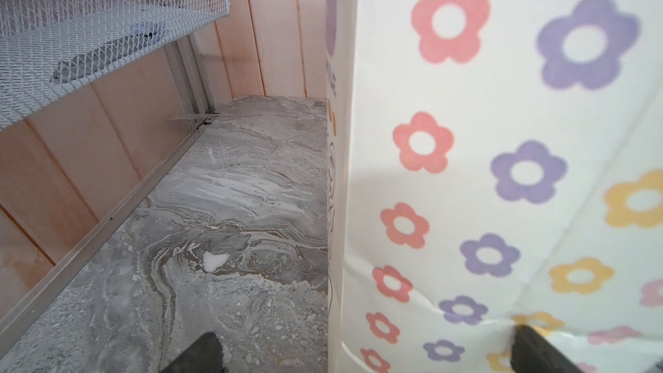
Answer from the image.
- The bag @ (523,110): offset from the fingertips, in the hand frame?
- Right 32 millimeters / up 72 millimeters / back 3 millimeters
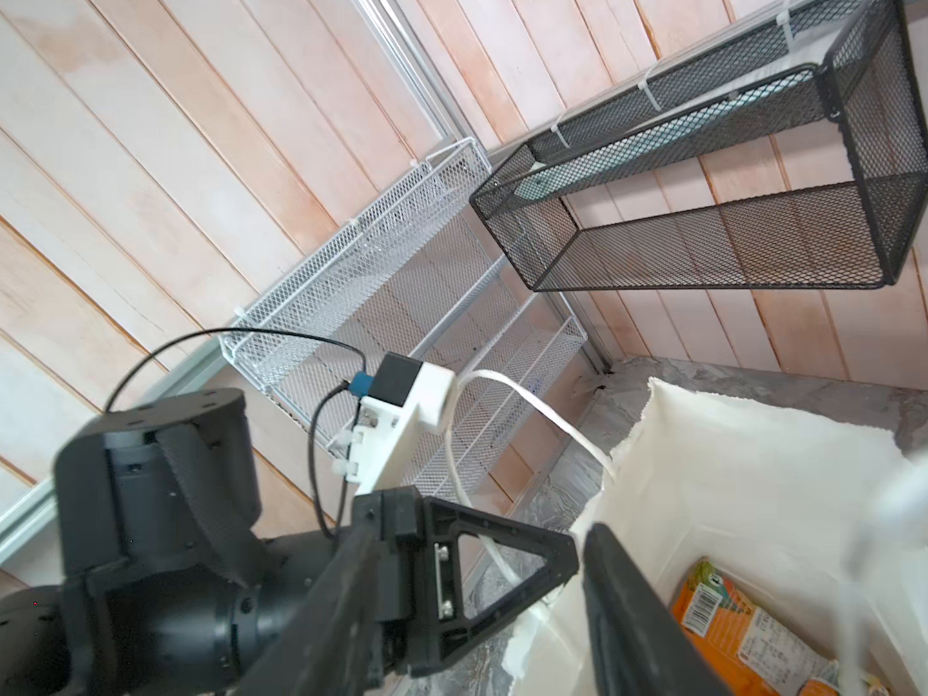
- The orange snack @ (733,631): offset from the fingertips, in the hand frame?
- Right 185 millimeters / down 261 millimeters / forward 126 millimeters
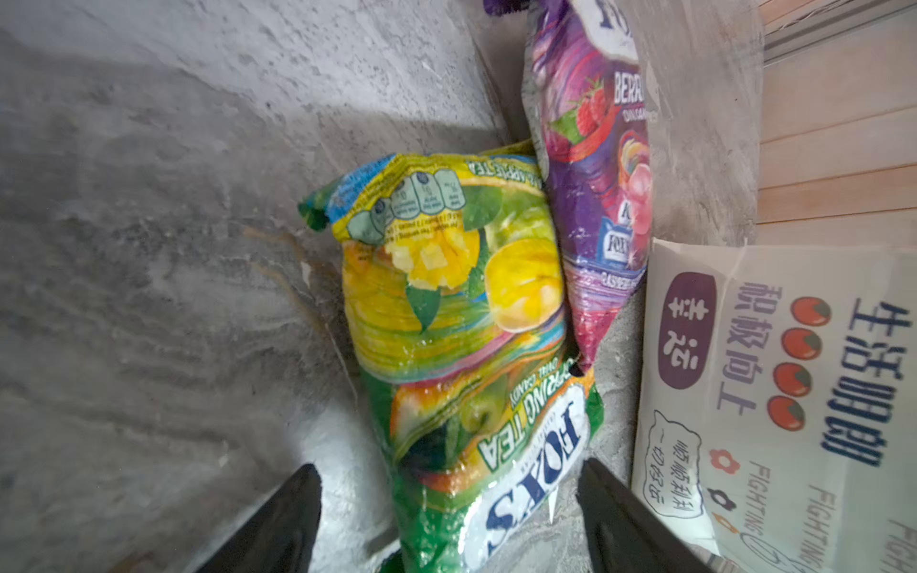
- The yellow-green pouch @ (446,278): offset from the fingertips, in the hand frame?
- Left 1 millimeter / up 50 millimeters / forward 22 millimeters
